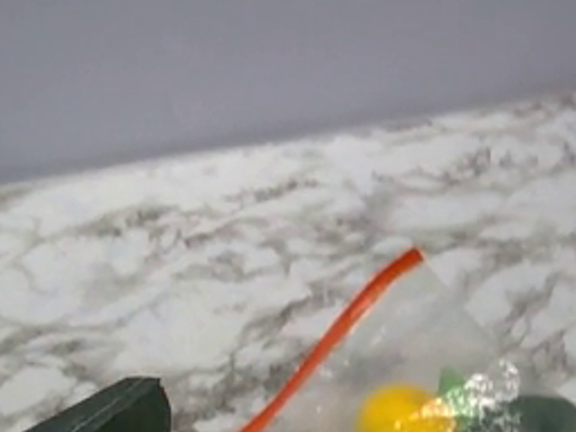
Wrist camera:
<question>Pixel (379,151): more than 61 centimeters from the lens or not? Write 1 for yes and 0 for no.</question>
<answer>1</answer>
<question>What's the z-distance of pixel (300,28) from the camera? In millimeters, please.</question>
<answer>910 millimeters</answer>
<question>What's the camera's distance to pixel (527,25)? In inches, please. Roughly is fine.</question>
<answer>40 inches</answer>
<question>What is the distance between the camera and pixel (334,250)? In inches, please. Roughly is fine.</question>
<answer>33 inches</answer>
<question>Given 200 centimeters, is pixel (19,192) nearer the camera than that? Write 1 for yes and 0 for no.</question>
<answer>1</answer>
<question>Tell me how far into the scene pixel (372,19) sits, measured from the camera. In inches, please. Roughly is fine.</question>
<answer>37 inches</answer>
